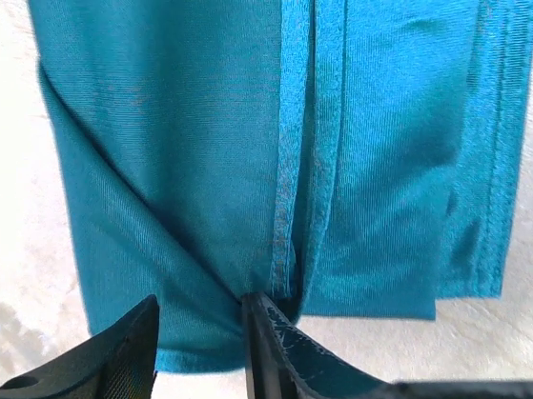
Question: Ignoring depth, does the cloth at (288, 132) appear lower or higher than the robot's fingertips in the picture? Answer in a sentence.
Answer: In the picture, the cloth at (288, 132) appears higher than the robot's fingertips.

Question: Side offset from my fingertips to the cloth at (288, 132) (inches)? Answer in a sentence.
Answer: Measured sideways from the fingers, the position of the cloth at (288, 132) is 1.1 inches to the right.

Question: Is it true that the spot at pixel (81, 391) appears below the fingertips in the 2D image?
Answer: Yes.

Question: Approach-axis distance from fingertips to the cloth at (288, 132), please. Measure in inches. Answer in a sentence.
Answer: Only counting the approach direction, the cloth at (288, 132) is forward of the fingertip plane by 1.2 inches.

